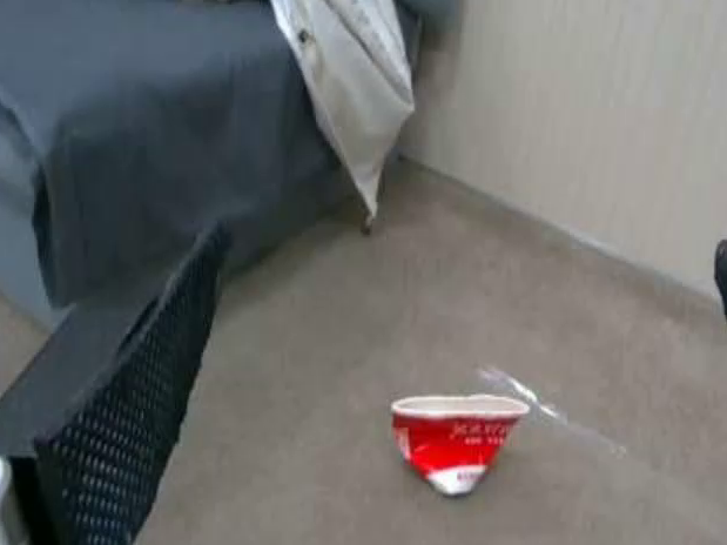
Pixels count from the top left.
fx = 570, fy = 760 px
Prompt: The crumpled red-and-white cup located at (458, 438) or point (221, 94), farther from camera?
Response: point (221, 94)

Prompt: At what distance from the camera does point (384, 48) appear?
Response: roughly 36.4 inches

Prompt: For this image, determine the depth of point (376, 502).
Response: roughly 25.1 inches

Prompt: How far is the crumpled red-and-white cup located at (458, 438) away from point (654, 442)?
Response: roughly 11.7 inches

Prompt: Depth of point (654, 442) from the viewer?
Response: roughly 28.8 inches

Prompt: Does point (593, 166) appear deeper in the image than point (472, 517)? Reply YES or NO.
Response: YES

